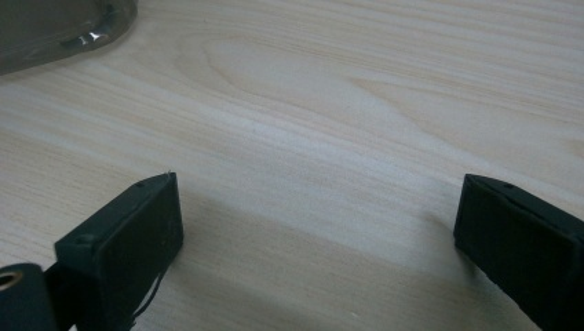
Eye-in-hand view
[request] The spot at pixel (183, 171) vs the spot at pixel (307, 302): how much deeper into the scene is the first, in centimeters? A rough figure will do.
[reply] 2 centimetres behind.
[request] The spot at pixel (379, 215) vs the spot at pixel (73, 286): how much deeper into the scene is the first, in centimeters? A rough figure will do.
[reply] 5 centimetres behind.
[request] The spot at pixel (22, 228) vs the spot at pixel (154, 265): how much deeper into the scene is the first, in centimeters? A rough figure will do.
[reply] 3 centimetres behind.
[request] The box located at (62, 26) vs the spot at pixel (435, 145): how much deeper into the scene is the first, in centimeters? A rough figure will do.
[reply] 3 centimetres behind.
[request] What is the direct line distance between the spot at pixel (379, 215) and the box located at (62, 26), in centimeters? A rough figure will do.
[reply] It's about 17 centimetres.
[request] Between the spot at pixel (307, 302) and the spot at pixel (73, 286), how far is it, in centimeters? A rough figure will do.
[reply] Somewhere around 6 centimetres.
